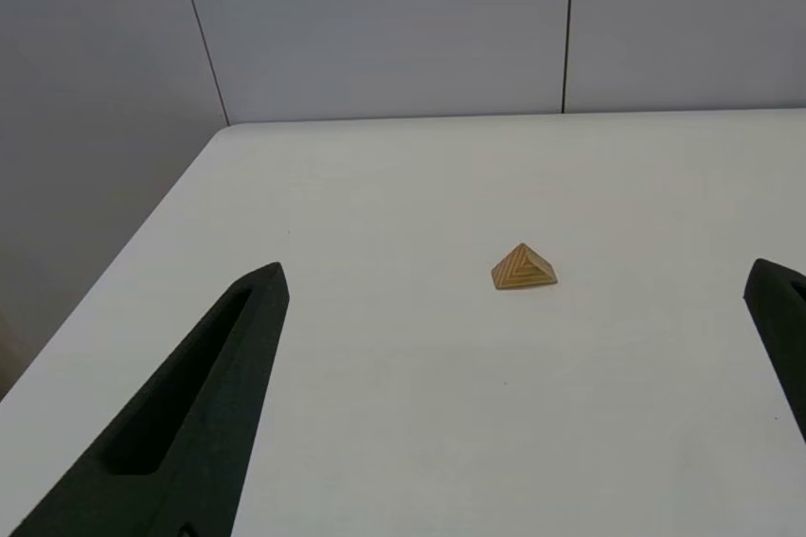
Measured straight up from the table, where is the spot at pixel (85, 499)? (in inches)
around 8.9 inches

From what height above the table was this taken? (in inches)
around 11.3 inches

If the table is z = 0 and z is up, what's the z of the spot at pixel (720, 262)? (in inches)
around 0.0 inches

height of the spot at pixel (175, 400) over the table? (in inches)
around 8.7 inches

